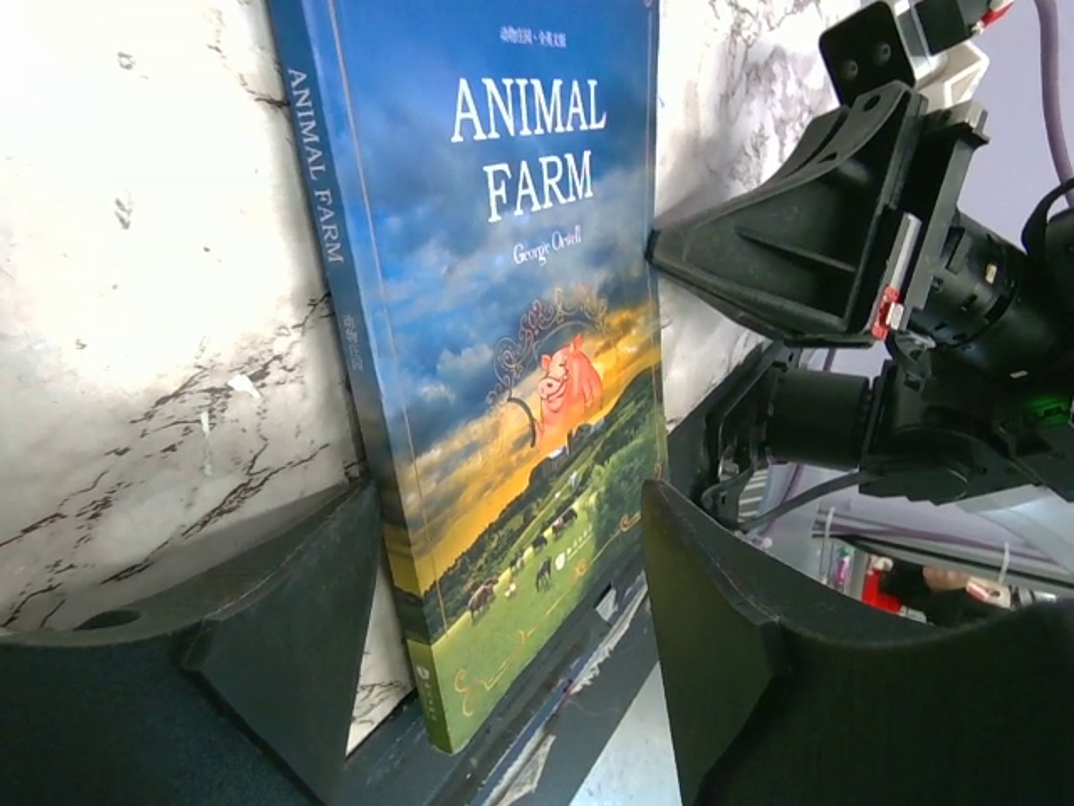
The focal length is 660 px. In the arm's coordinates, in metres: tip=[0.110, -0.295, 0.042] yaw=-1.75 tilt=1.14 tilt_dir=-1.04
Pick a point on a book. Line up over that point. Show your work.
Book: pixel (475, 138)
Spot straight below the gripper: (438, 477)
Gap right in the picture: about 0.014 m
Gap up in the picture: about 0.078 m
Picture right, in the arm's axes = (cos(yaw), sin(yaw)) = (cos(-1.75), sin(-1.75)) = (-0.178, -0.984)
Picture up, in the arm's axes = (-sin(yaw), cos(yaw)) = (0.984, -0.178)
Move = gap right * picture right + gap up * picture up = 0.014 * (-0.178, -0.984) + 0.078 * (0.984, -0.178) = (0.074, -0.028) m
Target = tip + move = (0.110, -0.295) + (0.074, -0.028) = (0.184, -0.323) m
Length of the move = sqrt(0.074^2 + (-0.028)^2) = 0.079 m
Lined up to begin with (within 0.02 m)? 0.079 >= 0.02, so no
